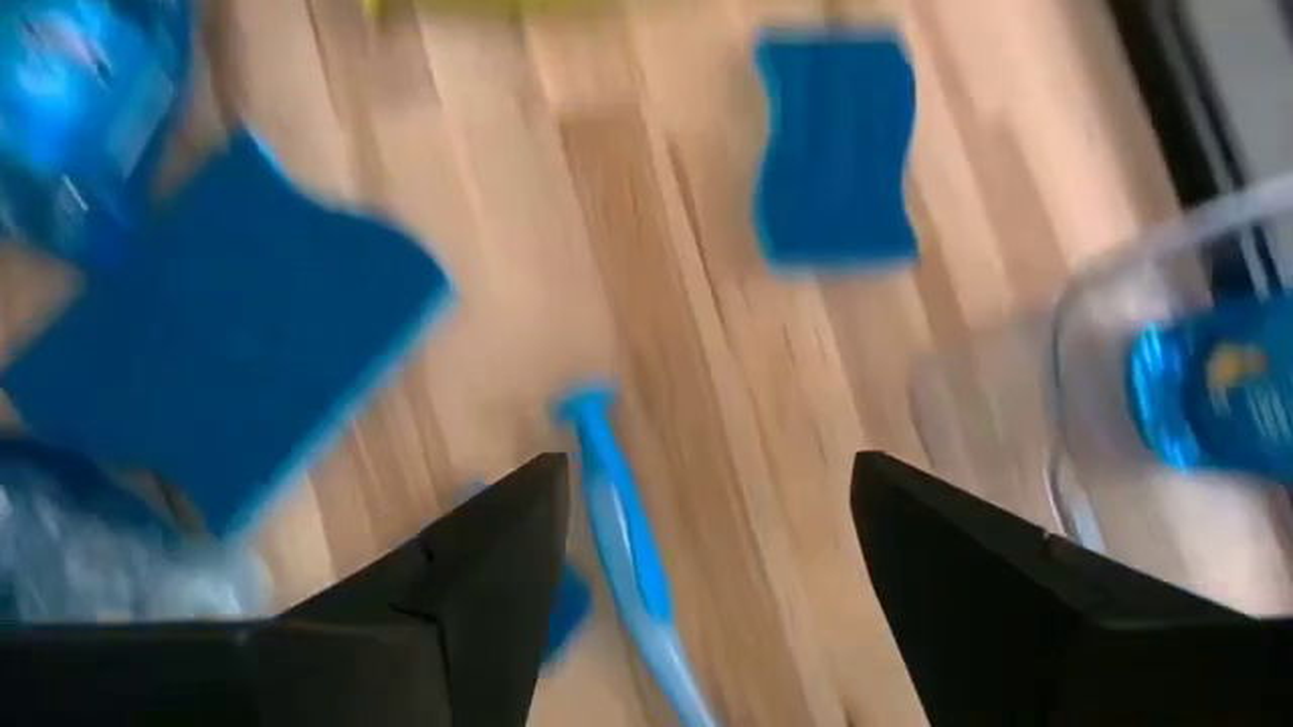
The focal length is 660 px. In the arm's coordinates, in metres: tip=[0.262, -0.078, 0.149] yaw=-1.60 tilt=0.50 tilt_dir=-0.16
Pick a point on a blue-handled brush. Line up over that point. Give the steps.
Blue-handled brush: pixel (629, 536)
Going straight down, the gripper lands at: (657, 463)
Error right in the picture ≈ -0.011 m
Error up in the picture ≈ -0.028 m
Picture right, in the arm's axes = (cos(yaw), sin(yaw)) = (cos(-1.60), sin(-1.60)) = (-0.029, -1.000)
Picture up, in the arm's axes = (-sin(yaw), cos(yaw)) = (1.000, -0.029)
Move = error right × picture right + error up × picture up = -0.011 × (-0.029, -1.000) + (-0.028) × (1.000, -0.029) = (-0.028, 0.012) m
Target = tip + move = (0.262, -0.078) + (-0.028, 0.012) = (0.234, -0.066) m
Length of the move = √((-0.028)² + 0.012²) = 0.030 m
Lined up already (within 0.02 m)? 0.030 ≥ 0.02, so no
